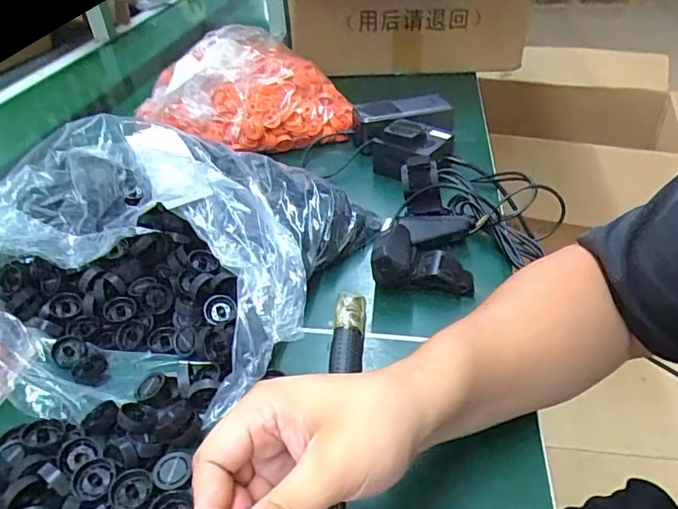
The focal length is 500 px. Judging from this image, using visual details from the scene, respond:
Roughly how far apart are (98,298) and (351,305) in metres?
0.22

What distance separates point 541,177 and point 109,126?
3.443 ft

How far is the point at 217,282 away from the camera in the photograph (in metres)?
0.43

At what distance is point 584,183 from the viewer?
4.117 feet

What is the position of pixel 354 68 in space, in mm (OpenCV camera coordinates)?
(30, -357, 968)

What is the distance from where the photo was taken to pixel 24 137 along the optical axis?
50.78 inches

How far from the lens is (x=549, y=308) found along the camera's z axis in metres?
0.34

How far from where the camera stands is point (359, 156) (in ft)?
2.08

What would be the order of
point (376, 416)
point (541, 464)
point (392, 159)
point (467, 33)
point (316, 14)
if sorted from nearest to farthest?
point (376, 416) → point (541, 464) → point (392, 159) → point (316, 14) → point (467, 33)

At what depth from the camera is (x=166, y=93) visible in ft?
2.30

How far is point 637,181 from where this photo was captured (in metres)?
1.26

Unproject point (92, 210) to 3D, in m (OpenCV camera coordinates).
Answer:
(-0.199, -0.036, 0.408)

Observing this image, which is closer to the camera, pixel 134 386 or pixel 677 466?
pixel 134 386

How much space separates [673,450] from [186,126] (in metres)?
1.19

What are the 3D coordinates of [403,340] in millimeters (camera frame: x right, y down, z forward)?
(54, 71, 418)

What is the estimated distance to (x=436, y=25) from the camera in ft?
2.74

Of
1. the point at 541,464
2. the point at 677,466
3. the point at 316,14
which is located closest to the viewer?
the point at 541,464

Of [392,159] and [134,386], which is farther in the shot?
[392,159]

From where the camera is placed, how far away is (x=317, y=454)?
0.764ft

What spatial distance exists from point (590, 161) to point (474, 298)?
3.222ft

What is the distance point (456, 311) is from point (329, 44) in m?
0.64

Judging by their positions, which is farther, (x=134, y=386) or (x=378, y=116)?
(x=378, y=116)

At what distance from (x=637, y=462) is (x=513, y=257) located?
92.4 centimetres
